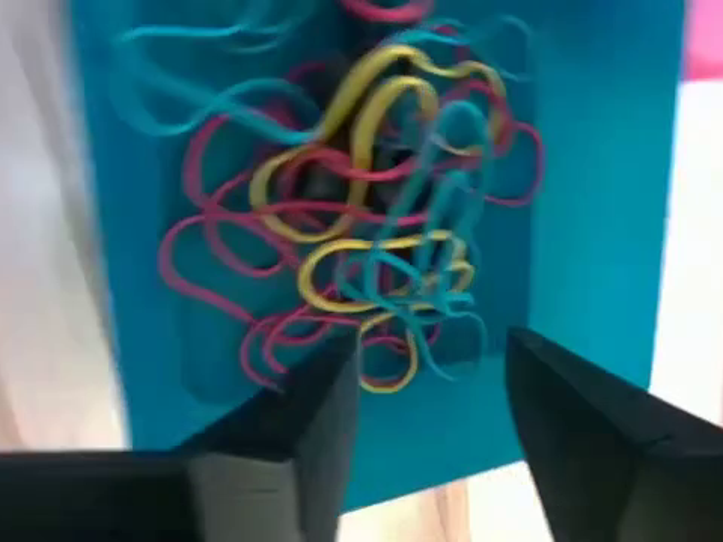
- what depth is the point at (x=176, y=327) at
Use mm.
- It's about 191 mm away.
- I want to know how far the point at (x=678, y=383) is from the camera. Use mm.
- Estimated at 297 mm.
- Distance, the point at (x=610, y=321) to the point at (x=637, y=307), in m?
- Just about 0.018 m.
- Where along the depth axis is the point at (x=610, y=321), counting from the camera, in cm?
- It's roughly 23.2 cm from the lens.
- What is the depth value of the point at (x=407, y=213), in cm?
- Looks like 18.4 cm.
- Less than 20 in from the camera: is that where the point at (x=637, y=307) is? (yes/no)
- Yes
